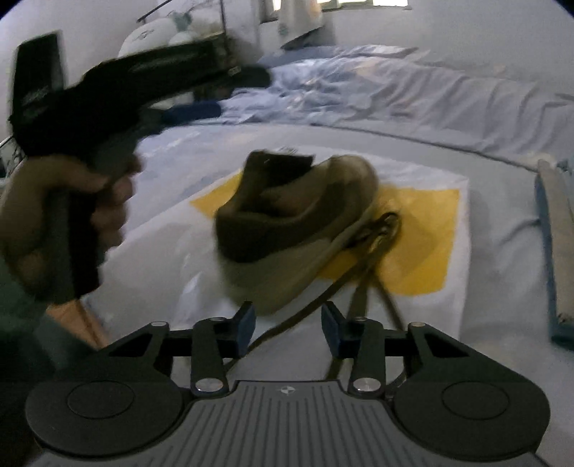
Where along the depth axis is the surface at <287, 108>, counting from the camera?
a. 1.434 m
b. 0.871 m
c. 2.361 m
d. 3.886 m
b
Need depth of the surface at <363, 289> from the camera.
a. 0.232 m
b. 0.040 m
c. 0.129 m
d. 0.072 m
a
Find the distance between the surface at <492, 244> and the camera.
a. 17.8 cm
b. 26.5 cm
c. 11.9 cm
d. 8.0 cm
b
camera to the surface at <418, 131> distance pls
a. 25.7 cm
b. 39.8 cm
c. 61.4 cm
c
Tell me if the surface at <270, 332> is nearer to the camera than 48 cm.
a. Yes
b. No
a
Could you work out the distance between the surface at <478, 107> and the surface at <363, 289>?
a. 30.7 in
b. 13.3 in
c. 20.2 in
a
